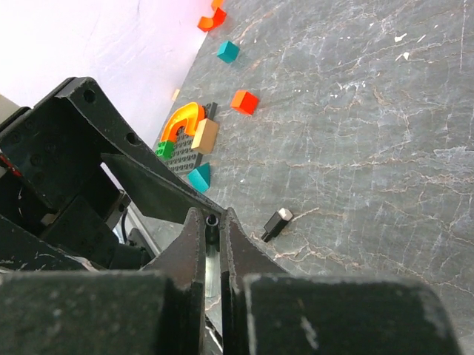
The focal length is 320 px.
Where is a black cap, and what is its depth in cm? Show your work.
Location: (277, 222)
Edges: (262, 240), (288, 209)
Size in pixels = √((288 − 262)² + (240 − 209)²) = 40 px
True size ≈ 4.3 cm
Distance = focal length × true size / size in pixels = 320 × 4.3 / 40 = 34.4 cm
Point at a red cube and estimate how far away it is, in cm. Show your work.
Location: (244, 100)
Edges: (234, 97), (256, 108)
Size in pixels = √((256 − 234)² + (108 − 97)²) = 25 px
True size ≈ 3.4 cm
Distance = focal length × true size / size in pixels = 320 × 3.4 / 25 = 43.5 cm
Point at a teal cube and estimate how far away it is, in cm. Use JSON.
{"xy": [228, 50], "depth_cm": 55.1}
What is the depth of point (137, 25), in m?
0.72
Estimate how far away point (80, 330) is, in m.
0.03
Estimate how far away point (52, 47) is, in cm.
65.9
